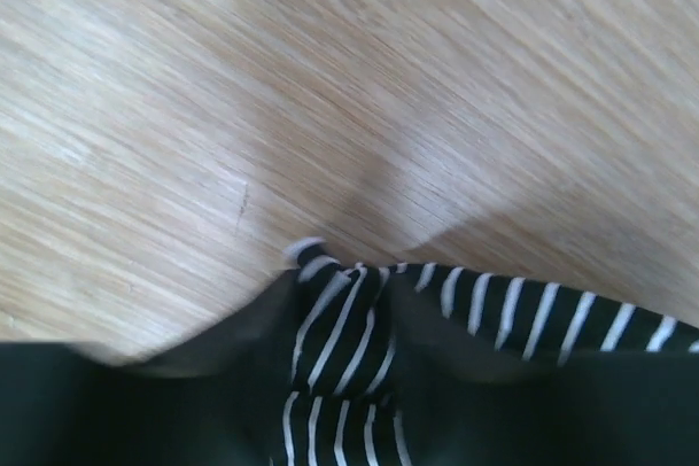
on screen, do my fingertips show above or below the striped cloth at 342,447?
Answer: above
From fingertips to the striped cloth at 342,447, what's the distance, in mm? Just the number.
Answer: 59
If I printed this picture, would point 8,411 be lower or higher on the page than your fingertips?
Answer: lower
